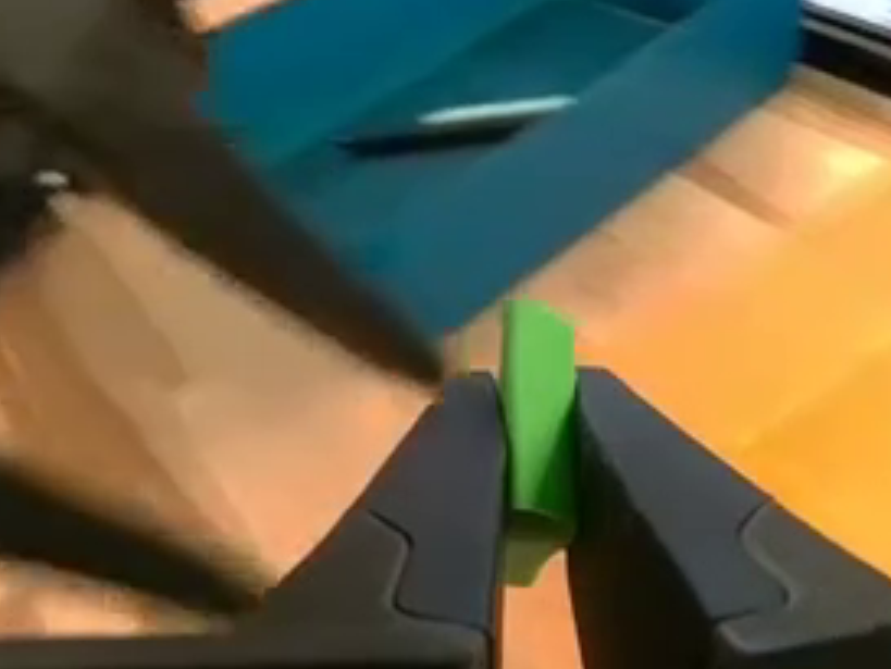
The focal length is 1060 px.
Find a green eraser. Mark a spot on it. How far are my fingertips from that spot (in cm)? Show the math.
Where the fingertips would meet: pixel (539, 417), depth ≈ 10.9 cm
Green eraser: pixel (536, 380), depth ≈ 10.1 cm
Ahead = object depth - fingertip depth = 10.1 - 10.9 = -0.8 cm
Right of the fingertips ≈ -0.1 cm
Down from the fingertips ≈ -0.5 cm
Straight-line distance = sqrt(ahead^2 + right^2 + down^2) = sqrt((-0.8)^2 + (-0.1)^2 + (-0.5)^2) = 0.9 cm
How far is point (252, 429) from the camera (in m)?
0.386
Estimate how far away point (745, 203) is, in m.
0.426
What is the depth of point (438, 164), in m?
0.497
